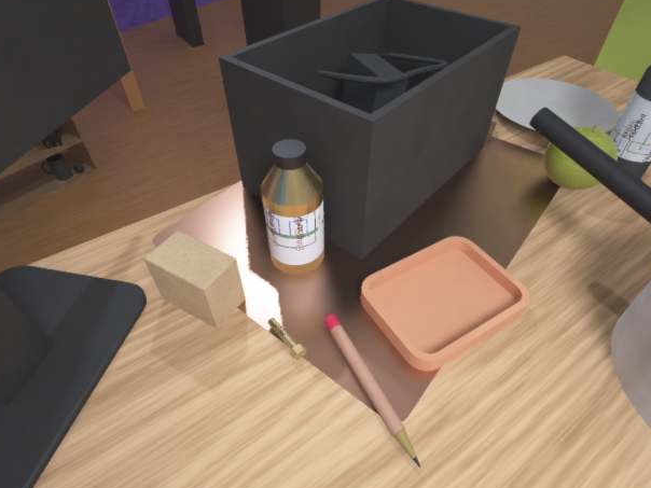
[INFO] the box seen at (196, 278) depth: 36.1 centimeters.
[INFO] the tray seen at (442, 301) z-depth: 41.6 centimeters.
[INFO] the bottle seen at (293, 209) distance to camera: 37.9 centimeters.
